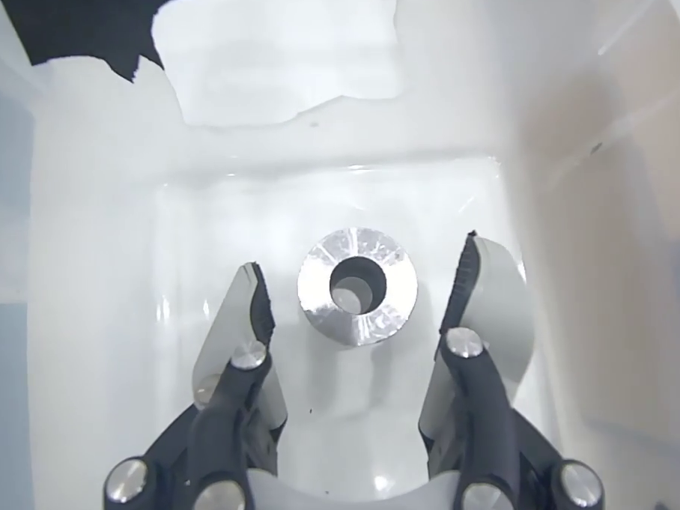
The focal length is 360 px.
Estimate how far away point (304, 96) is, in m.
0.126
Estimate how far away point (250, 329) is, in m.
0.096
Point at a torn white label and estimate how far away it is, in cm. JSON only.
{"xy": [243, 59], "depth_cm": 10.5}
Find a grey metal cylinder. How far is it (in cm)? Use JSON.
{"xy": [356, 278], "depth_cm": 12.0}
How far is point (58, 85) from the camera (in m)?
0.103
